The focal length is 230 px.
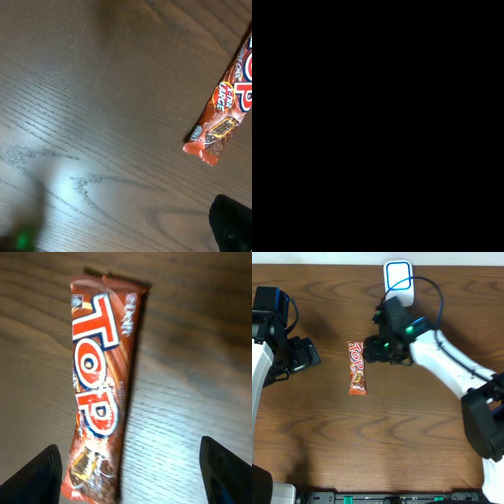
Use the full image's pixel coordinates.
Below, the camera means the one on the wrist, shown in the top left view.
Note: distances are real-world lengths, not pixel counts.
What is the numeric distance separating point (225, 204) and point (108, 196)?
0.788 ft

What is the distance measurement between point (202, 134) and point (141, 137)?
7.2 cm

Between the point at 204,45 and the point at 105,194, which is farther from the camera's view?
the point at 105,194

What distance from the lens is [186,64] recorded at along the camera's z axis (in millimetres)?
263

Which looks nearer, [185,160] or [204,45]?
[204,45]

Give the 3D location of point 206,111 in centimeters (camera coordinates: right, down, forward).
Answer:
(9.4, -1.8, 28.3)

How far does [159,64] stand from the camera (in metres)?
0.26

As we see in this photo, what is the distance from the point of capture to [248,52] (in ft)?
0.82

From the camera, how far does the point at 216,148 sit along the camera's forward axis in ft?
0.95

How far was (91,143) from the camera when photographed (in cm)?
28.0

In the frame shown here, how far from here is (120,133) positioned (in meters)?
0.28

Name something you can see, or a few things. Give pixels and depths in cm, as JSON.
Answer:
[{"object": "bar", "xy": [239, 84], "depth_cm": 25.9}]

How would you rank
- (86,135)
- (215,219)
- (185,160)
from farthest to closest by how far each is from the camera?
(185,160), (86,135), (215,219)

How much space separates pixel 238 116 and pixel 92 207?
21.7 centimetres

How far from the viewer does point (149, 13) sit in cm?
23.9

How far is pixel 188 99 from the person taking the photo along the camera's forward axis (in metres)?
0.28

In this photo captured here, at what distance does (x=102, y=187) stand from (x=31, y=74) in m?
0.17

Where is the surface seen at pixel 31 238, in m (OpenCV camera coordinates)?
(-0.140, 0.167, 0.321)
